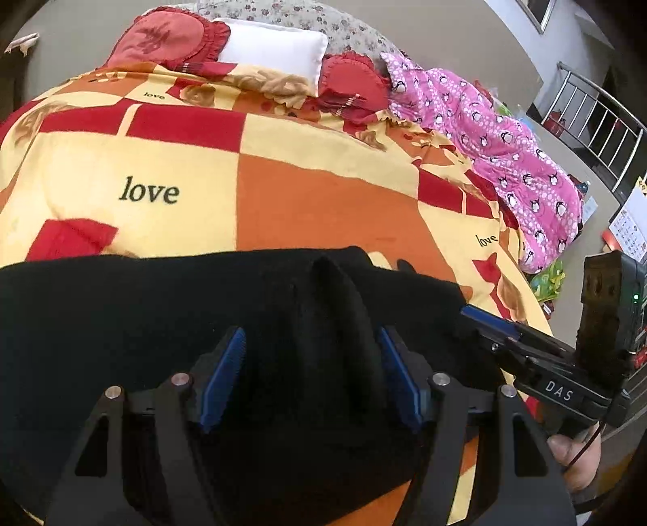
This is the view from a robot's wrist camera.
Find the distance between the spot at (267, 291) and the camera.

12.6 centimetres from the camera.

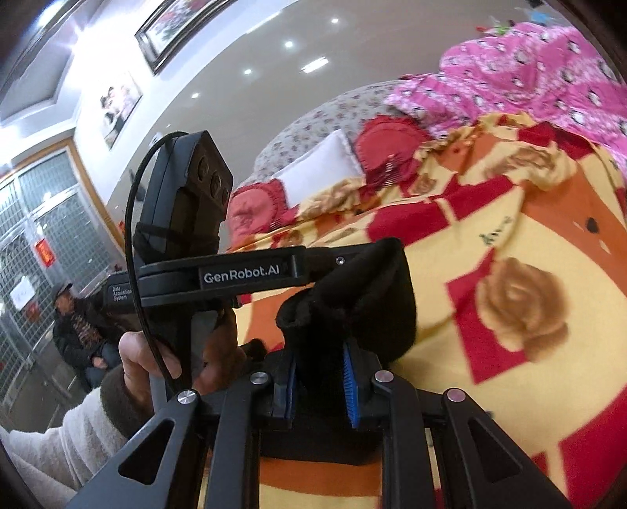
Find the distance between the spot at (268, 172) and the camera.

107.8 centimetres from the camera.

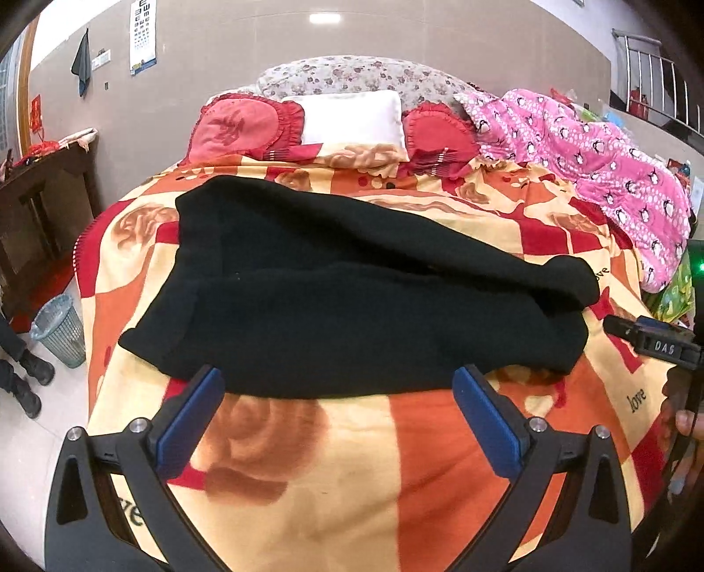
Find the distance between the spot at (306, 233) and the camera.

26.5 centimetres from the camera.

